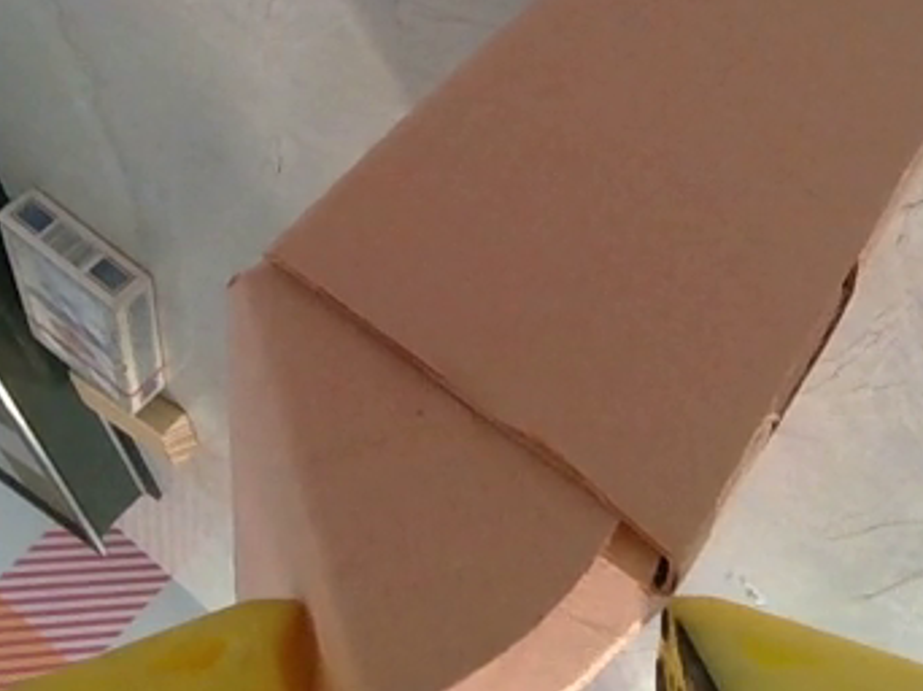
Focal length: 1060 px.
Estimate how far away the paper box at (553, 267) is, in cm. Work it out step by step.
True size: about 4.3 cm
Edge pixels: (408, 116), (743, 464)
Size in pixels = sqrt((743 - 408)^2 + (464 - 116)^2) = 483 px
Distance from the camera = focal length * true size / size in pixels = 1060 * 4.3 / 483 = 9.4 cm
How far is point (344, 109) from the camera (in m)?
0.245
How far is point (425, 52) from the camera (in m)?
0.216
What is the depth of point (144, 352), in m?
0.414
